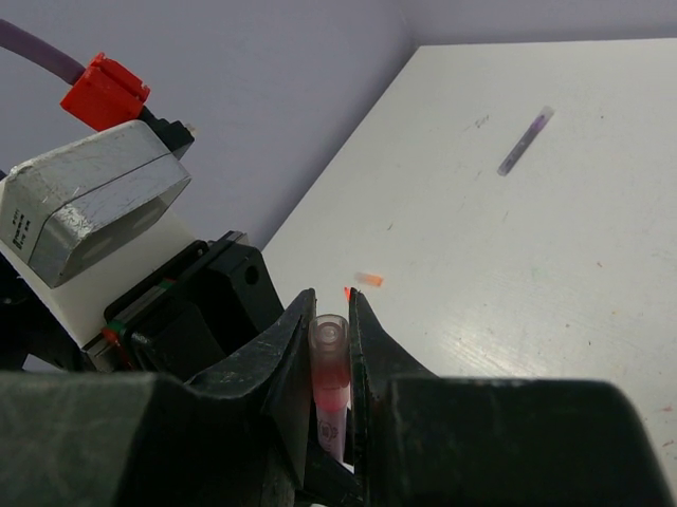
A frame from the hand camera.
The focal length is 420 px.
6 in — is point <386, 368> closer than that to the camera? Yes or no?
Yes
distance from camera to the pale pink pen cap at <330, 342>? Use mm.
Its depth is about 118 mm.
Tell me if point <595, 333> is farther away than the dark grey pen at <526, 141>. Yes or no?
No
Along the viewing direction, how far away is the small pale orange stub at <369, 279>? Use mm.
About 587 mm.
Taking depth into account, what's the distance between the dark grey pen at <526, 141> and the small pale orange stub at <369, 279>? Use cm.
They're about 28.7 cm apart.
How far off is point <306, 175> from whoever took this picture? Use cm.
That's 79.3 cm.
